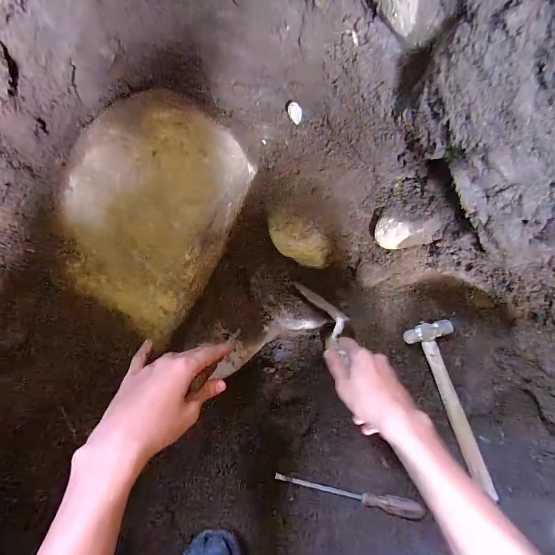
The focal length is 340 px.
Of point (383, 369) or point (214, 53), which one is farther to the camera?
point (214, 53)

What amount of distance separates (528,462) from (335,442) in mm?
272

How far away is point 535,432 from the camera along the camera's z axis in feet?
1.554

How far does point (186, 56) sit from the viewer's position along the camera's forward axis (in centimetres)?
47.3

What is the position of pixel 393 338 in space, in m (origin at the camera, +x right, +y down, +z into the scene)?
(0.190, 0.101, 0.558)

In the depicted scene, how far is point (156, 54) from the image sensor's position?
45.9 centimetres

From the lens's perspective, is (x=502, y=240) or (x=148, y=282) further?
(x=148, y=282)

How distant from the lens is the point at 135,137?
0.401 metres

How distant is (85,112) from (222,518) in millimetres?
624

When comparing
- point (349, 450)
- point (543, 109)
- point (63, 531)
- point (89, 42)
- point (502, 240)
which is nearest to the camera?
point (63, 531)

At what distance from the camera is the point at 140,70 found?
46.6 cm

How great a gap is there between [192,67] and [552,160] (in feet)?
1.491

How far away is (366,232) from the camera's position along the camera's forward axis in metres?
0.516

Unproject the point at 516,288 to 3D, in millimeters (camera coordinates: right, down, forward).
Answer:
(315, 14, 450)

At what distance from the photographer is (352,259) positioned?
53.5 cm

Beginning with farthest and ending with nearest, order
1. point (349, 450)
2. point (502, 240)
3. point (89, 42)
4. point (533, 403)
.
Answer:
point (349, 450) → point (533, 403) → point (89, 42) → point (502, 240)

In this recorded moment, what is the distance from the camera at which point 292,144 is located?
1.720ft

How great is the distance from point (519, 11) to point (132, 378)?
0.476m

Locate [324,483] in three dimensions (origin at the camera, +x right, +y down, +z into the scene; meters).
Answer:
(0.074, 0.326, 0.541)

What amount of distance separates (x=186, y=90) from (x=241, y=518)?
64.9 centimetres

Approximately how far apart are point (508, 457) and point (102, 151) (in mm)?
687

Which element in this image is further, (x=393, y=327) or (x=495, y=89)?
(x=393, y=327)

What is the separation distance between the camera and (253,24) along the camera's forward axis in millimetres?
450
